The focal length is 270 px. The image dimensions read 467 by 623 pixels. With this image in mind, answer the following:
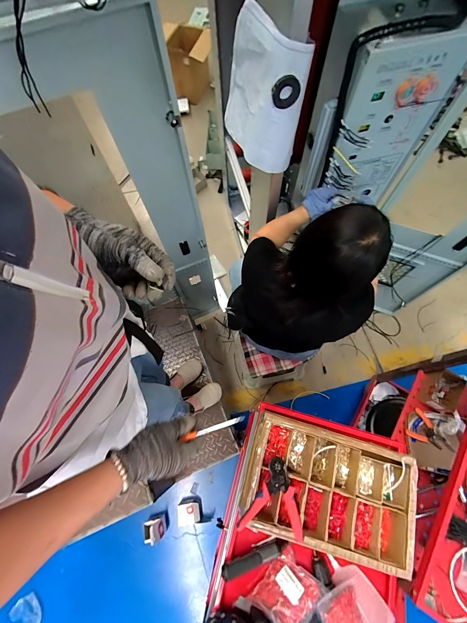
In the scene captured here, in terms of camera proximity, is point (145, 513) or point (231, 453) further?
point (145, 513)

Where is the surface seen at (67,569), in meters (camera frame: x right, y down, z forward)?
(-0.845, 1.313, 1.384)

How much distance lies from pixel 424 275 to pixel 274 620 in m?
1.440

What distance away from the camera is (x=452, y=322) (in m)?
1.739

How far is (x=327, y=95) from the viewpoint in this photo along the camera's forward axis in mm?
743

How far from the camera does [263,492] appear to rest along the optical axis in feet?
2.061

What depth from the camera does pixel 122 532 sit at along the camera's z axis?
1.454m

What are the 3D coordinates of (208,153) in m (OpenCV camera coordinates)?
(-0.181, -1.142, 1.962)

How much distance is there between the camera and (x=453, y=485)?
2.257 ft

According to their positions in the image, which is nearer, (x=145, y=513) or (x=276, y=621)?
(x=276, y=621)

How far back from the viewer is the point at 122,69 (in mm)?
607

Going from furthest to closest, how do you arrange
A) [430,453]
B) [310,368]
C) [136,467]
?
[310,368] → [430,453] → [136,467]

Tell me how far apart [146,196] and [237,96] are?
412 mm

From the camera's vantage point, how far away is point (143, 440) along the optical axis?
355 millimetres

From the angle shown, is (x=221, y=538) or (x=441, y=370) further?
(x=221, y=538)

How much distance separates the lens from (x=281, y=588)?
0.653m

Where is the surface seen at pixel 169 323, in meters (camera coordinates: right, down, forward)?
(-0.316, 0.059, 1.339)

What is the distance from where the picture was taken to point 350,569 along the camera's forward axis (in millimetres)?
685

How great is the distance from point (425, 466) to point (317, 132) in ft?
3.919

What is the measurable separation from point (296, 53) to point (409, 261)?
3.526ft

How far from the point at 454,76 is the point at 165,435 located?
1.101 m

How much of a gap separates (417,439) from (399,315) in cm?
107.2

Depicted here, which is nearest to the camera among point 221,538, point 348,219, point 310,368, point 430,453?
point 348,219
